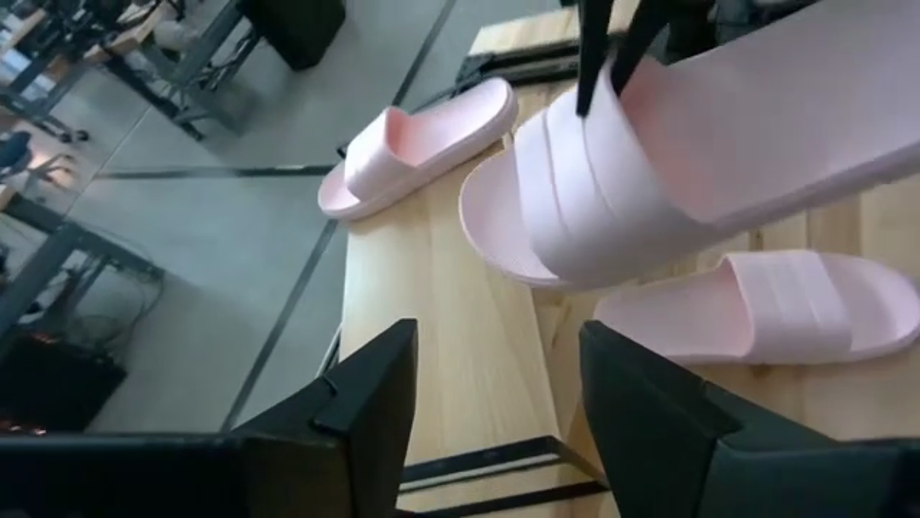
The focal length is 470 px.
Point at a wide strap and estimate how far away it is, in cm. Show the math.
Position in the image: (797, 310)
Edge pixels: (784, 252), (789, 363)
Span in pixels = √((789 - 784)² + (363 - 252)²) = 111 px
Physical span ≈ 9.5 cm
Distance = focal length · physical span / span in pixels = 470 · 9.5 / 111 = 40.2 cm
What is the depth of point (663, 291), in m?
0.463
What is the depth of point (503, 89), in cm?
49.7
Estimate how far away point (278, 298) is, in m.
2.195
